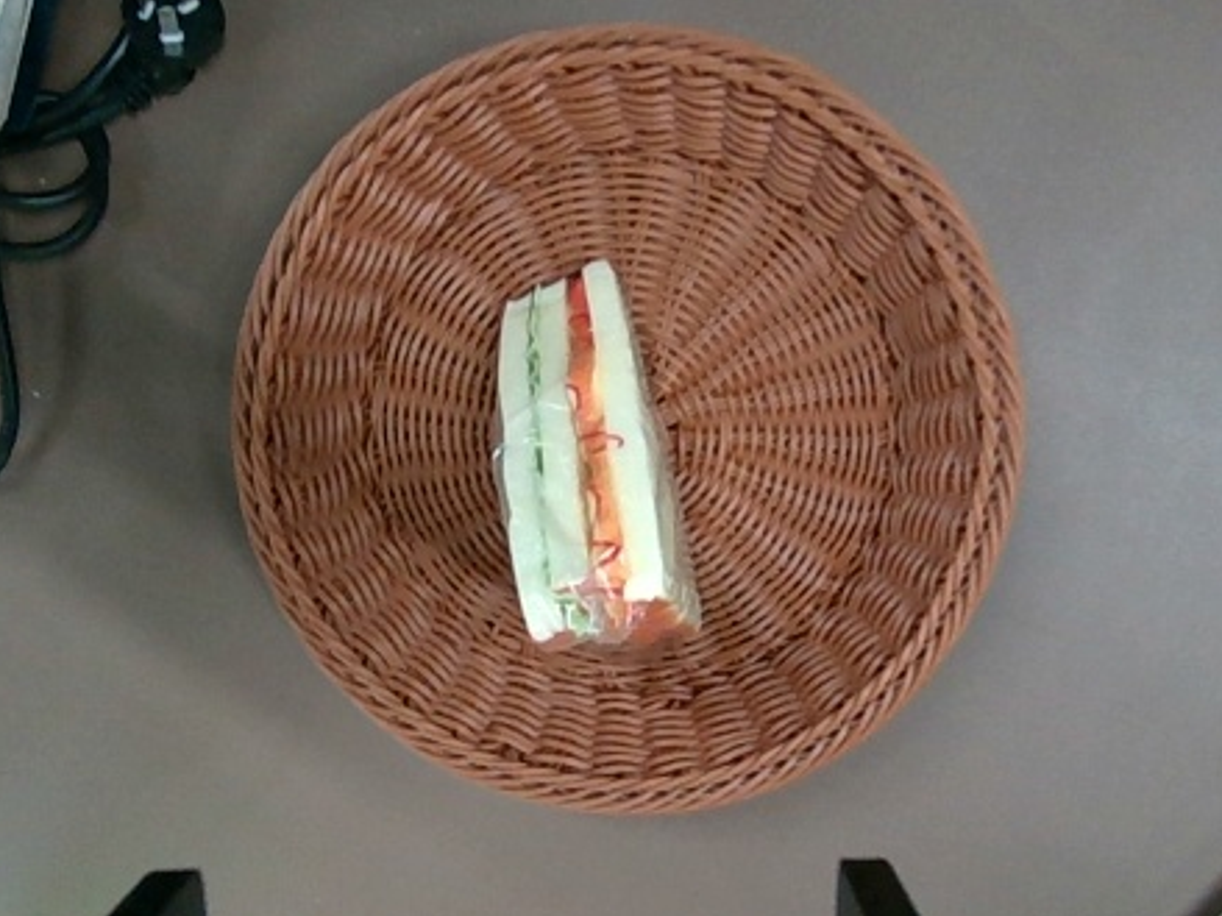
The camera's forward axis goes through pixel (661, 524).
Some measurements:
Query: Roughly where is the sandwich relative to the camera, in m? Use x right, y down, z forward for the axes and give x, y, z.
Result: (-0.024, -0.020, 0.359)
